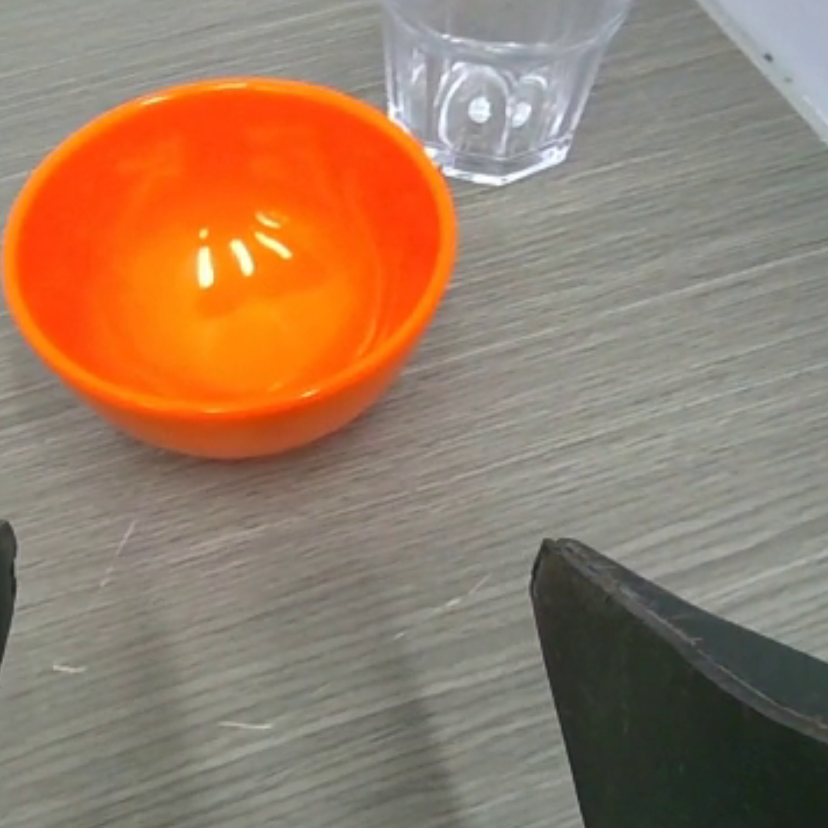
Is the small orange bowl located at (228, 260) less than 24 cm from the gripper's fingertips? Answer yes or no.
Answer: Yes
